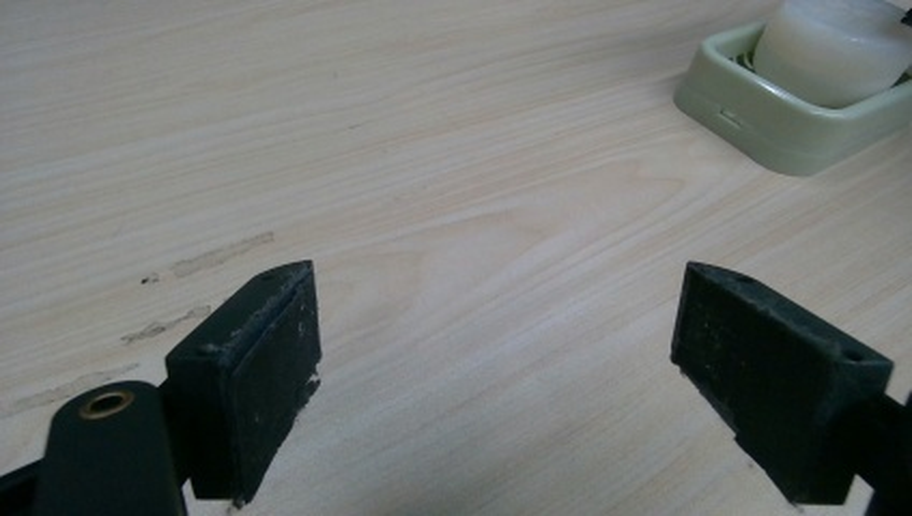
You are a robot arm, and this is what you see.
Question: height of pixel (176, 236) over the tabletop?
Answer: about 0.0 cm

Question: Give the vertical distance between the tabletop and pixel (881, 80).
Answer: about 3.9 cm

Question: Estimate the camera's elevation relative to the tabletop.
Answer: about 14.5 cm

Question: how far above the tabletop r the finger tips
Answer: about 5.4 cm

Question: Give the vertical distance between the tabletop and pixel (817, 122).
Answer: about 2.8 cm

